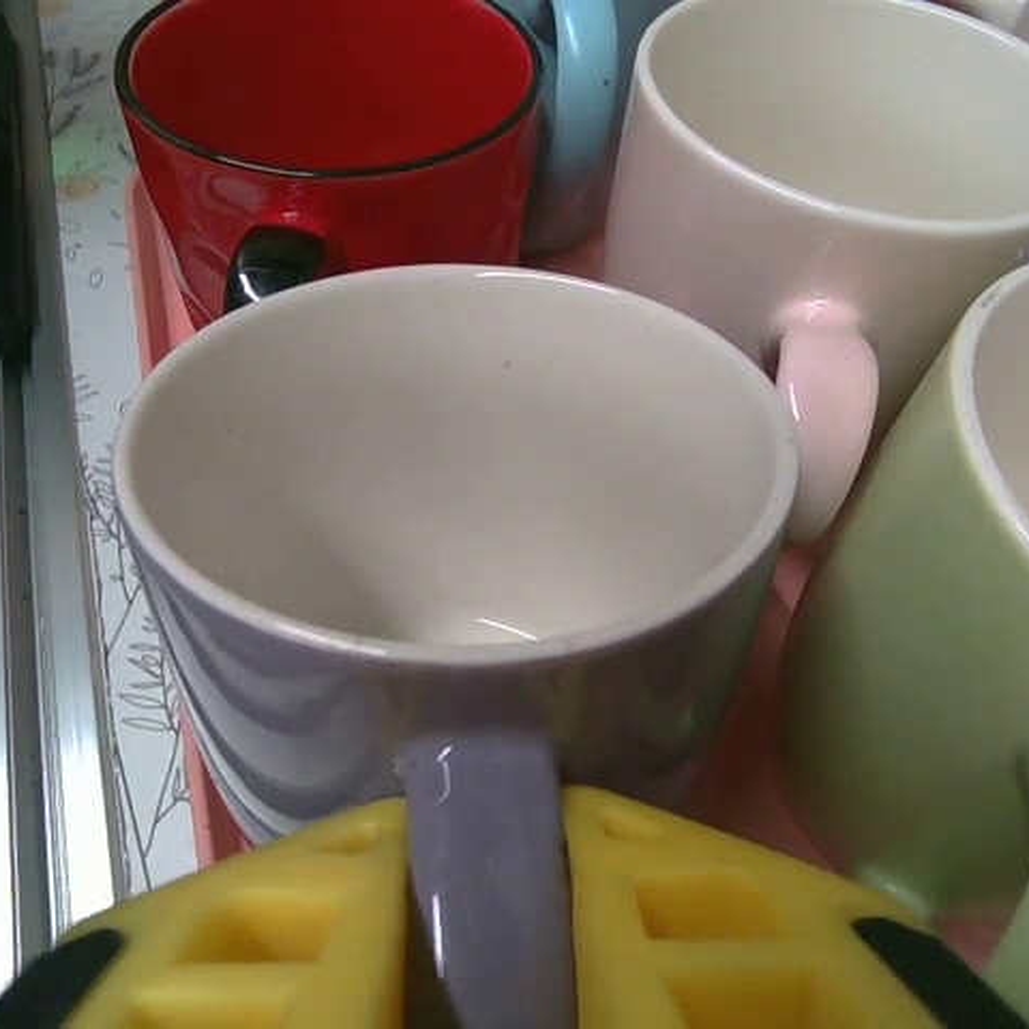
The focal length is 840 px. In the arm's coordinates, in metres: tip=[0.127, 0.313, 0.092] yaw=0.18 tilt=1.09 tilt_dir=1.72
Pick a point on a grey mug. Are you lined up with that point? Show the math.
Grey mug: pixel (446, 494)
Where the gripper would land if lowered straight down: (484, 832)
Gap right in the image: about -0.003 m
Gap up in the image: about 0.071 m
Image right, in the arm's axes = (cos(yaw), sin(yaw)) = (cos(0.18), sin(0.18)) = (0.984, 0.179)
Image up, in the arm's axes = (-sin(yaw), cos(yaw)) = (-0.179, 0.984)
Move = gap right * image right + gap up * image up = -0.003 * (0.984, 0.179) + 0.071 * (-0.179, 0.984) = (-0.016, 0.069) m
New position = tip + move = (0.127, 0.313) + (-0.016, 0.069) = (0.111, 0.382) m
Distance to move = sqrt((-0.016)^2 + 0.069^2) = 0.071 m
Lined up (within 0.02 m)? 0.071 >= 0.02, so no
